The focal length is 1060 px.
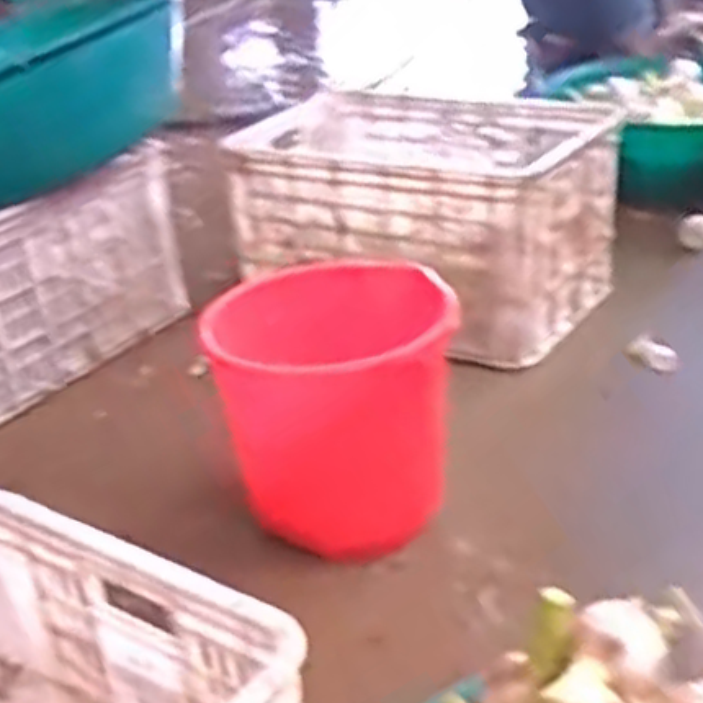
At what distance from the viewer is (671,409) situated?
1.471 m

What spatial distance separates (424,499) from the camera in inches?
48.38

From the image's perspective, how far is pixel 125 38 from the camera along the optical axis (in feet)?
4.889

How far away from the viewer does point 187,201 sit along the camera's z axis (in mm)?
2414

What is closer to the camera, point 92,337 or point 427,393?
point 427,393

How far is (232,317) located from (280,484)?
21.1 cm

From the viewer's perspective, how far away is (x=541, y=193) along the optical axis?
1.436 metres

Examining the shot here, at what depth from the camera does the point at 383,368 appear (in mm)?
1088

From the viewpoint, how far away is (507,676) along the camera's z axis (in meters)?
0.661

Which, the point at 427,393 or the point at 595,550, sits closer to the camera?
the point at 427,393

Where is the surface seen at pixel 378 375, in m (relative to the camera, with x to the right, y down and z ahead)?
(0.028, 0.025, 1.098)

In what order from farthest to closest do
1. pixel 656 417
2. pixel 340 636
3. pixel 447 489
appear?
pixel 656 417 → pixel 447 489 → pixel 340 636

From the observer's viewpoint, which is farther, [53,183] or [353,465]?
[53,183]

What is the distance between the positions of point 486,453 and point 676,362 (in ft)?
1.163

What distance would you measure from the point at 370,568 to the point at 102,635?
424 millimetres

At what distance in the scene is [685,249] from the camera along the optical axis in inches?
73.72

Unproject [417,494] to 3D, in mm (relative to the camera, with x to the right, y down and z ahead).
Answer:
(76, 165, 1217)

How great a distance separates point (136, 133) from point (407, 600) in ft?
2.927

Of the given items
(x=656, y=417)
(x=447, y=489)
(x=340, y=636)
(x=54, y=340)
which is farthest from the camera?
(x=54, y=340)

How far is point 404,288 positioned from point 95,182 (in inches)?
24.46

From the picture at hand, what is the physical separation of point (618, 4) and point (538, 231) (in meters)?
1.410

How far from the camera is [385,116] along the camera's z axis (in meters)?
1.831

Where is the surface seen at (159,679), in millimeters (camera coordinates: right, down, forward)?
(-146, 249, 793)
